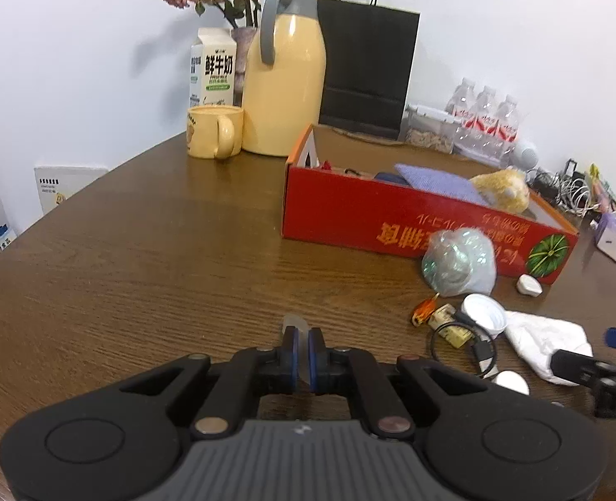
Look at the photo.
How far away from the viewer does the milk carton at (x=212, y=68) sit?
50.0 centimeters

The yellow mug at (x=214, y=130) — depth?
43.6 centimeters

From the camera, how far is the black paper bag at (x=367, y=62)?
53.2 centimeters

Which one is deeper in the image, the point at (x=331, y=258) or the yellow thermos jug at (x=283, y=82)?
the yellow thermos jug at (x=283, y=82)

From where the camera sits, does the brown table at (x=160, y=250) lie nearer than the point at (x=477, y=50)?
yep

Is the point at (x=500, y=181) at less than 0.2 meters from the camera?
nope

